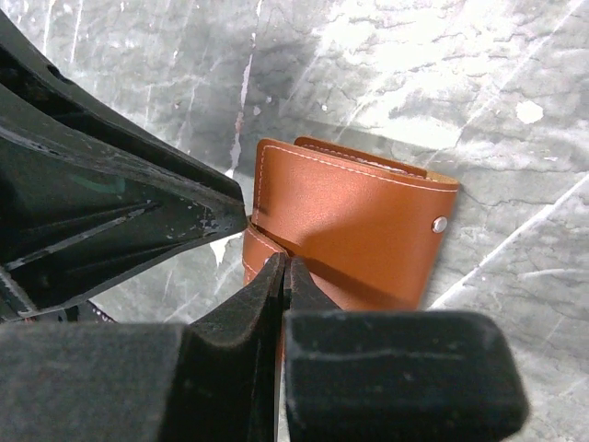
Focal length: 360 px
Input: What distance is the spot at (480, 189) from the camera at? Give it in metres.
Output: It's roughly 0.13 m from the lens.
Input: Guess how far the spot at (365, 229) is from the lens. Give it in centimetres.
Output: Depth: 14 cm.
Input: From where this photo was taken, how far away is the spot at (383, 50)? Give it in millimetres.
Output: 138 mm from the camera.
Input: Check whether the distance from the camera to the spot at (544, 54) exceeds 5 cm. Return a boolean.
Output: true
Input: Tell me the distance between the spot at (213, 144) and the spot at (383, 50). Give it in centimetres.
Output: About 10 cm apart.
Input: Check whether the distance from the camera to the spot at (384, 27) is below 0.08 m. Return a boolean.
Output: false
